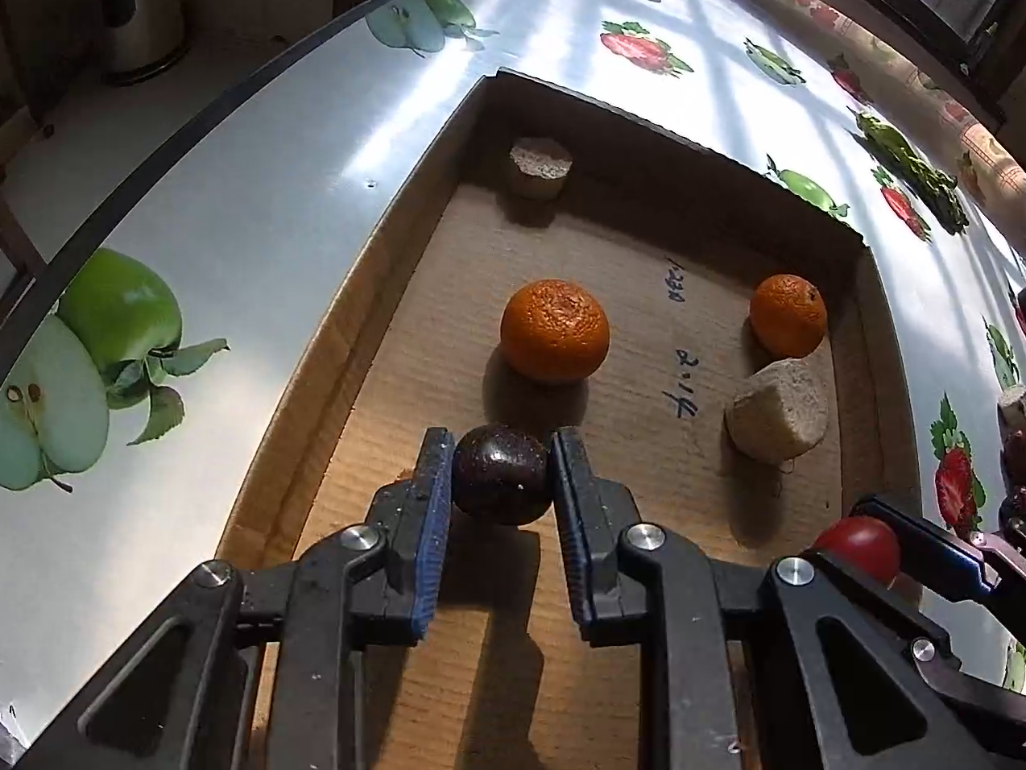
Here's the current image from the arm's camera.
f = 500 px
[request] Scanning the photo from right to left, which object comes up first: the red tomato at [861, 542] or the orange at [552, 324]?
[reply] the red tomato
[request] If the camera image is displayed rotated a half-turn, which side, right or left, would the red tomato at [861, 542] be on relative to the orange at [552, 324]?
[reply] left
